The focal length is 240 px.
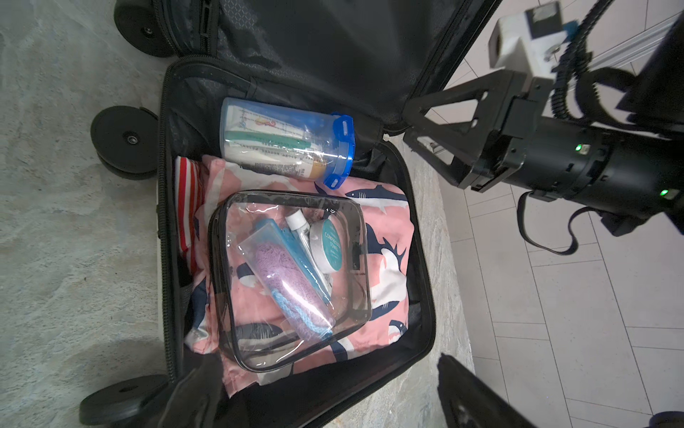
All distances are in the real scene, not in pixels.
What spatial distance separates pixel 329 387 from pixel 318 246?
133 millimetres

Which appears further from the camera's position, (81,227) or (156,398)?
(81,227)

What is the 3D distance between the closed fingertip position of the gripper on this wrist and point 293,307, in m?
0.14

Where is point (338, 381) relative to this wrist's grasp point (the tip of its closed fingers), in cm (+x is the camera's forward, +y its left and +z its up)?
(15.9, -0.8, -10.2)

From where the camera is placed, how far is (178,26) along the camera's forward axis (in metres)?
0.23

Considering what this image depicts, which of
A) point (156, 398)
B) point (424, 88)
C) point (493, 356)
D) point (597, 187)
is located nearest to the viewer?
point (156, 398)

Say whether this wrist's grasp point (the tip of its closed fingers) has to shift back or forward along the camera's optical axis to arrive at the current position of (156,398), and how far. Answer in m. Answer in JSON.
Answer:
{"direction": "back", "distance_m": 0.027}

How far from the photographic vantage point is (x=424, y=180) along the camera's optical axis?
2.295ft

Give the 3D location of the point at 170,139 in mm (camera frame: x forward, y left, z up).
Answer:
(195, 132, 66)

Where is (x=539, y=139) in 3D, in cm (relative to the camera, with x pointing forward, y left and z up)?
(18.2, -15.8, 6.1)

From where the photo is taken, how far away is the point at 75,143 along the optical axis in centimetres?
22.9

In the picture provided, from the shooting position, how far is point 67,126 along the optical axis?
228 mm

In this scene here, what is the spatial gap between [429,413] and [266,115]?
600 mm

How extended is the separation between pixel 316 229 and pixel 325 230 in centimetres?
1.1

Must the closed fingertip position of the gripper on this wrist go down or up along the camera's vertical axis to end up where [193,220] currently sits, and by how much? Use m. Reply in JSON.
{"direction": "up", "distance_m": 0.055}

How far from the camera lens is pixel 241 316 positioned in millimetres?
207

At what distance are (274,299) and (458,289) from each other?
652mm

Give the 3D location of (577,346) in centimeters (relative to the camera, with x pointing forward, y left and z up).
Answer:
(56.8, -58.5, -26.7)

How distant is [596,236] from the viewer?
1.834 feet

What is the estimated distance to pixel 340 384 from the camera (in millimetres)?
249

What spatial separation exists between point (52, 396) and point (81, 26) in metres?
0.33

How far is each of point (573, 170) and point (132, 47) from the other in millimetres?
453

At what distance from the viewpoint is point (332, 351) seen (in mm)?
282

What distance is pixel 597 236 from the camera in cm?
55.7

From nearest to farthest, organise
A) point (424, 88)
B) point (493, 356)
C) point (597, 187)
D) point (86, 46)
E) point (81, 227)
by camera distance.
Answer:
point (597, 187) < point (81, 227) < point (86, 46) < point (424, 88) < point (493, 356)

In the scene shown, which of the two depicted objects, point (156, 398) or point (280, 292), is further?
point (280, 292)

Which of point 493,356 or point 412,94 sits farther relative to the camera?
point 493,356
